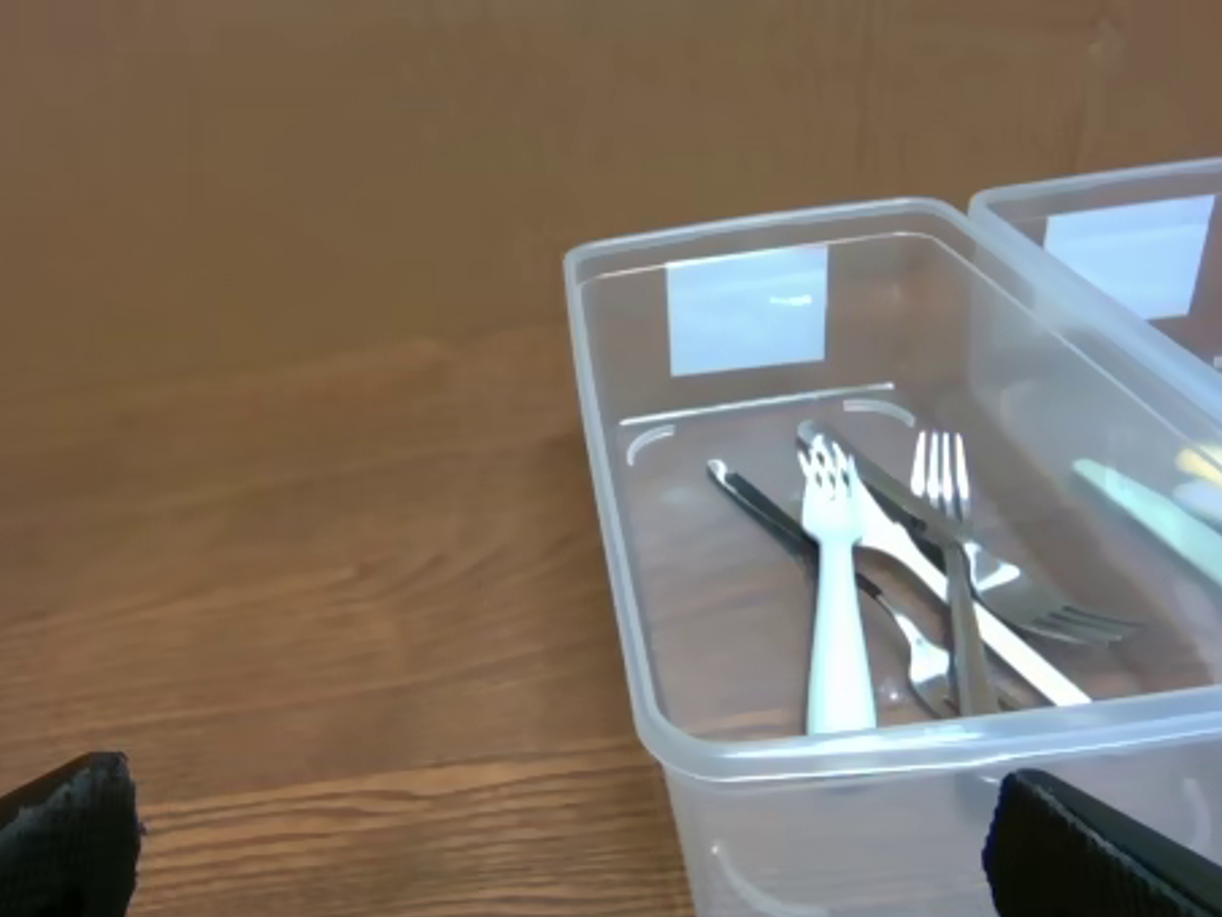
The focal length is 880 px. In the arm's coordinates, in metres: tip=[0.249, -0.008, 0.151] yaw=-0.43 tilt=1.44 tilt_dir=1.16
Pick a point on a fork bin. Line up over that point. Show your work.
Fork bin: at (612, 545)
Spot straight below the gripper: below the picture
Gap right in the picture ≈ 0.004 m
Gap up in the picture ≈ 0.127 m
Picture right, in the arm's axes = (cos(yaw), sin(yaw)) = (cos(-0.43), sin(-0.43)) = (0.909, -0.417)
Picture up, in the arm's axes = (-sin(yaw), cos(yaw)) = (0.417, 0.909)
Move = gap right × picture right + gap up × picture up = 0.004 × (0.909, -0.417) + 0.127 × (0.417, 0.909) = (0.057, 0.114) m
New position = tip + move = (0.249, -0.008) + (0.057, 0.114) = (0.306, 0.106) m
Length of the move = √(0.057² + 0.114²) = 0.127 m
Lined up to begin with (within 0.02 m)? 0.127 ≥ 0.02, so no
